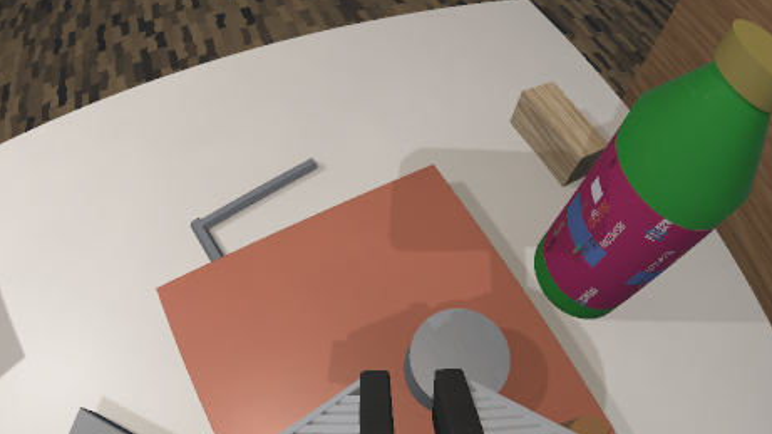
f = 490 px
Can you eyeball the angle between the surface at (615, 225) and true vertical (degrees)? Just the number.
0

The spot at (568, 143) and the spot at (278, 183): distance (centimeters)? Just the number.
16.2

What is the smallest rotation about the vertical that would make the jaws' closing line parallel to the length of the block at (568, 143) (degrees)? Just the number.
62

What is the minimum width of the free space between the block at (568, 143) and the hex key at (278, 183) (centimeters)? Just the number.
12.7

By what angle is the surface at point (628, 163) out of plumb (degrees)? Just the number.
0

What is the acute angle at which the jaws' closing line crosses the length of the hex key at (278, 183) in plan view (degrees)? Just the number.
35

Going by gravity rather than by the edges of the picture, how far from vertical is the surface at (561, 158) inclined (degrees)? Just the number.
0

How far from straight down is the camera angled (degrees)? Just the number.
31

